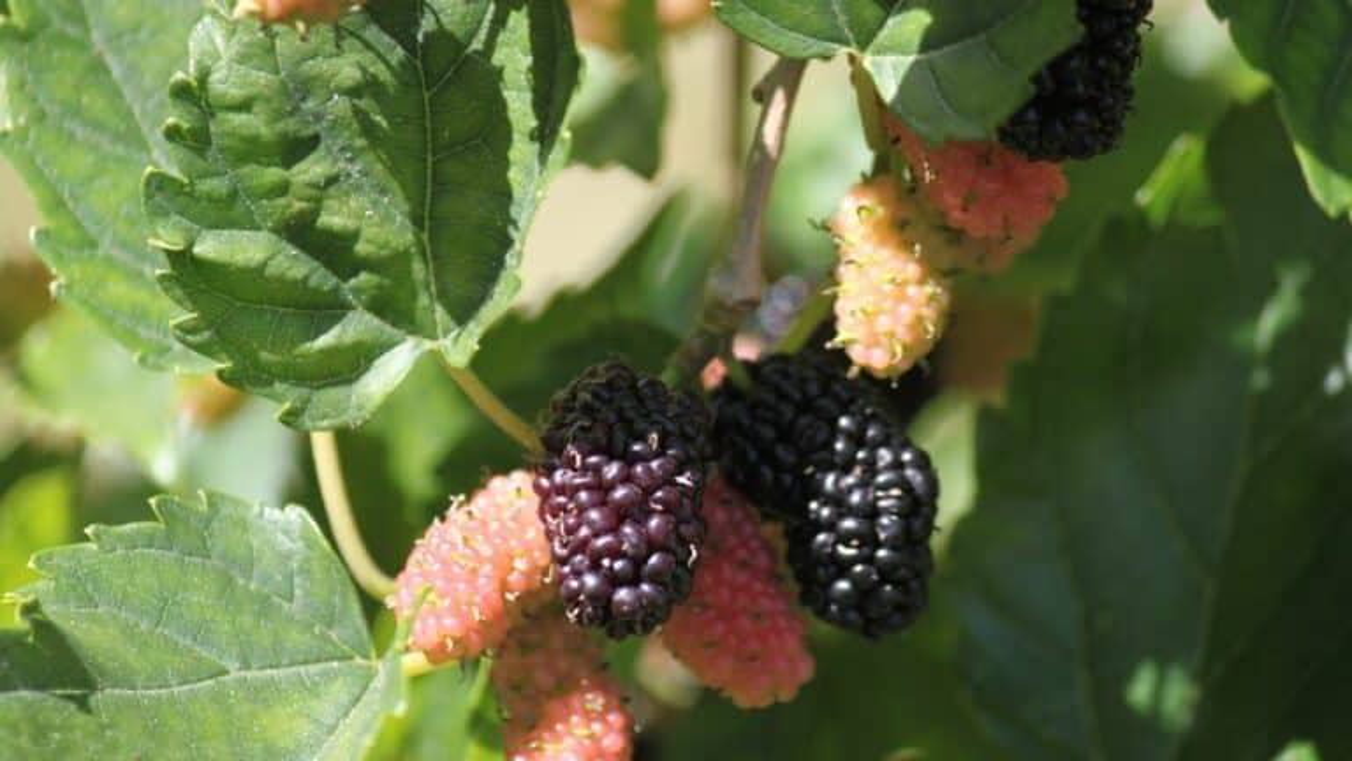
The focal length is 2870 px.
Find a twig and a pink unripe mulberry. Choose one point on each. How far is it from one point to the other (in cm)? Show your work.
Twig: pixel (749, 228), depth ≈ 25.7 cm
Pink unripe mulberry: pixel (740, 612), depth ≈ 24.9 cm
Difference in the image plane ≈ 3.4 cm
Depth difference = 25.7 − 24.9 = 0.8 cm
Straight-line distance = √(difference in the image plane² + depth difference²) = √(3.4² + 0.8²) = 3.5 cm
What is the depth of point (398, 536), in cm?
31.6
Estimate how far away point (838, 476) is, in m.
0.249
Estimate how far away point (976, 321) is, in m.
0.370
